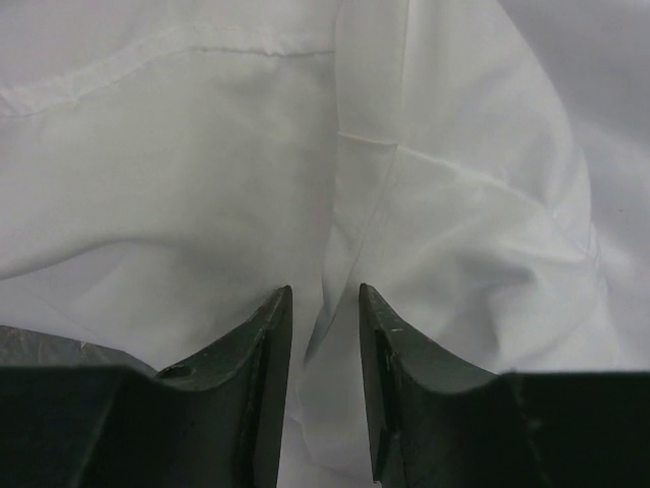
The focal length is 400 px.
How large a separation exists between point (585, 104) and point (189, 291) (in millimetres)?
165

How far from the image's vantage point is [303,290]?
0.152 m

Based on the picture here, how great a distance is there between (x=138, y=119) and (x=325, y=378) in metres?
0.120

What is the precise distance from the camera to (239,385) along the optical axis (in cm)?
6.6

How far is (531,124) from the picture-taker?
13.0 centimetres

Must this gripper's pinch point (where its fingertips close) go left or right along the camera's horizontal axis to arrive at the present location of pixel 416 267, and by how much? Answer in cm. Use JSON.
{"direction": "right", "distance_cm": 3.2}

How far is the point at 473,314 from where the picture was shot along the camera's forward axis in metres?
0.139

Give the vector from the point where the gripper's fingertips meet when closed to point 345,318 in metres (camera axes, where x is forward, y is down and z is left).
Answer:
(0.002, 0.009, -0.007)

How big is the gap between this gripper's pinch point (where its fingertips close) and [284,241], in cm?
2.6

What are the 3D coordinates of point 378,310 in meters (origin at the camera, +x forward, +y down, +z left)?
(0.116, 0.019, -0.014)

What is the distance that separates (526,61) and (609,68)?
0.130 ft

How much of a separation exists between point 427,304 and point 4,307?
0.536 ft

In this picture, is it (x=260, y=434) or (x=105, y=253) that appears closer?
(x=260, y=434)

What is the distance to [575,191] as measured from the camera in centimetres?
13.3

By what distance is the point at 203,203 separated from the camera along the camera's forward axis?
0.144 m

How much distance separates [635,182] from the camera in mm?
148

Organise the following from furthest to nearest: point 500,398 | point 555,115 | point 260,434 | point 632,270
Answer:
point 632,270 → point 555,115 → point 260,434 → point 500,398

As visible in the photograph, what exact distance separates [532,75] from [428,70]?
35mm

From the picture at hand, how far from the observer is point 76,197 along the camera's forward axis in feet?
0.456

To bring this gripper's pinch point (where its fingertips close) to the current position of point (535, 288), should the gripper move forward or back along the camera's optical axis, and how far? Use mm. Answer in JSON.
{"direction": "back", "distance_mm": 20}

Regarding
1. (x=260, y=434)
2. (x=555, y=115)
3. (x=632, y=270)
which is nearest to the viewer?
(x=260, y=434)

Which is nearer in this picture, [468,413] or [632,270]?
[468,413]

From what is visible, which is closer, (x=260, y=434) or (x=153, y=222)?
(x=260, y=434)

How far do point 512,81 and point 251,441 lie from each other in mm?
129

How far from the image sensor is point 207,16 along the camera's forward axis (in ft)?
0.448

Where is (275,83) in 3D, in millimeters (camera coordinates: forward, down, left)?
(141, -57, 20)

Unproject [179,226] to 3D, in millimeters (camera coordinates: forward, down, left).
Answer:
(143, -7, 55)
